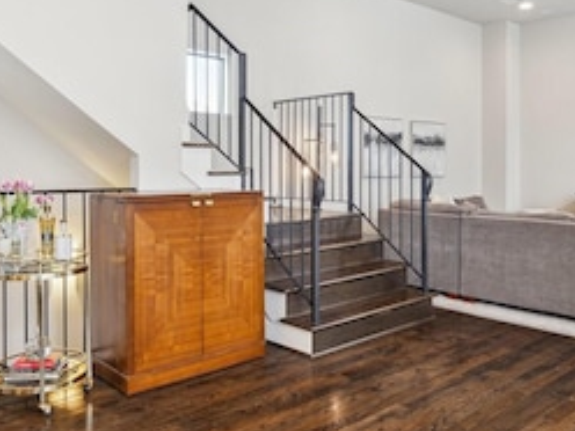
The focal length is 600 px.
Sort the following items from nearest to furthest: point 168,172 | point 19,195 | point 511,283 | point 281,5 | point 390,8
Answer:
point 19,195 < point 168,172 < point 511,283 < point 281,5 < point 390,8

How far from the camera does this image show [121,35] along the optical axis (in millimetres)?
3772

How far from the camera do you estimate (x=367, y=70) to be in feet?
24.9

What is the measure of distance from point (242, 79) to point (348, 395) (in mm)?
2679

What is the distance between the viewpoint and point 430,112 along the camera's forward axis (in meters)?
8.44

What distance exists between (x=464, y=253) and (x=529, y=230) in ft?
2.25

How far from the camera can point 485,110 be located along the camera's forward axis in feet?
30.3

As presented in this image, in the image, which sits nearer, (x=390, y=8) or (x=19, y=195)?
(x=19, y=195)

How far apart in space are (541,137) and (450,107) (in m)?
1.53

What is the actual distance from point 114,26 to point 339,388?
2.59m

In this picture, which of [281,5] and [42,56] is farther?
[281,5]

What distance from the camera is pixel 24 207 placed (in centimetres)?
342

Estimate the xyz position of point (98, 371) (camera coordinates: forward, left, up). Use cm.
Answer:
(386, 116, -96)

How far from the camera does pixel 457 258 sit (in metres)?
5.57

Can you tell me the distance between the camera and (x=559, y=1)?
778 cm

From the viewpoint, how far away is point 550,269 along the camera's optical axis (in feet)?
16.1

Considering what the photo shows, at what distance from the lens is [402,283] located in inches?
210

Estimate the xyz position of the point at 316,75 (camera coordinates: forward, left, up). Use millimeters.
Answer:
(7024, -367, 1684)

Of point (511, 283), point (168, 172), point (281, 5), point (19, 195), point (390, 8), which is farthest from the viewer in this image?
point (390, 8)

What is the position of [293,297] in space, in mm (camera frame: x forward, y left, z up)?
(4500, -61, -595)

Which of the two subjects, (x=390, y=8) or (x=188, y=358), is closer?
(x=188, y=358)

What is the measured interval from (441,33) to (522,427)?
678 centimetres

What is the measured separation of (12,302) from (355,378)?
2.40 meters
